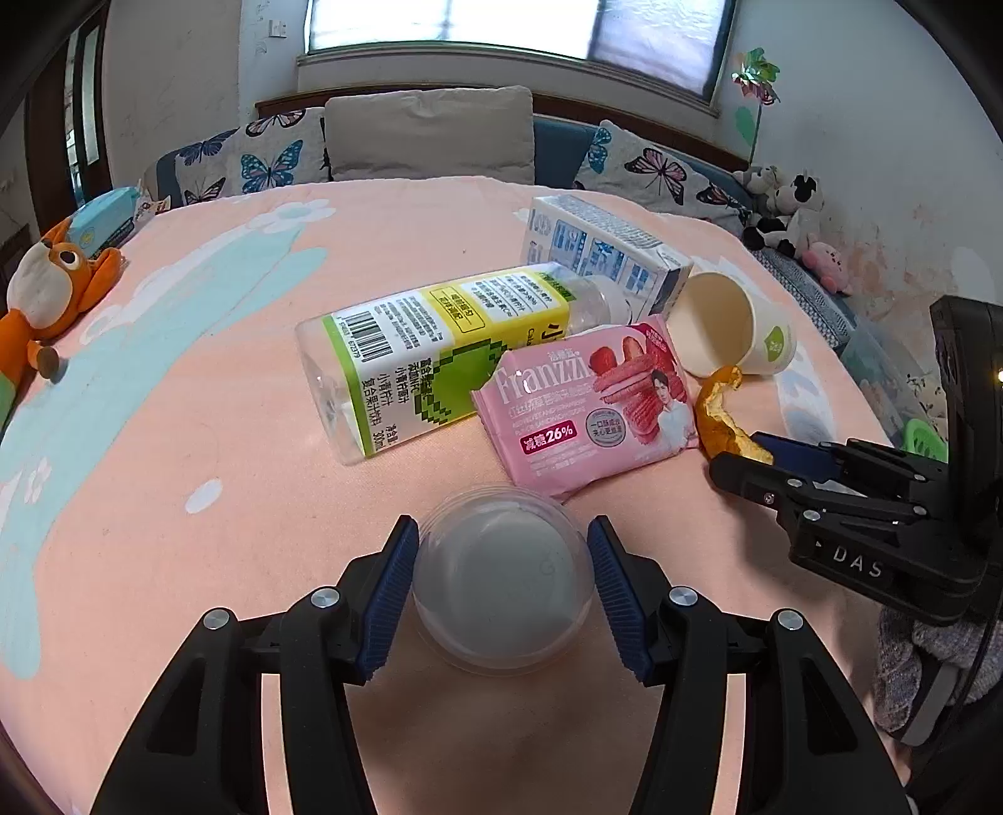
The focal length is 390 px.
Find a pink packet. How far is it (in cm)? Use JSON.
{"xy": [576, 411], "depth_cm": 15.1}
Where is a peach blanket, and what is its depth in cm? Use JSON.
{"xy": [172, 482], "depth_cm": 13.6}
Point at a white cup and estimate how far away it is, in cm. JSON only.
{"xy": [719, 323], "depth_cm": 21.9}
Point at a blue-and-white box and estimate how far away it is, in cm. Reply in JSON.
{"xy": [569, 230], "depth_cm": 21.7}
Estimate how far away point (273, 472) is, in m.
0.150
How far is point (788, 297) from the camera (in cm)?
37.5
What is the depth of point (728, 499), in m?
0.171
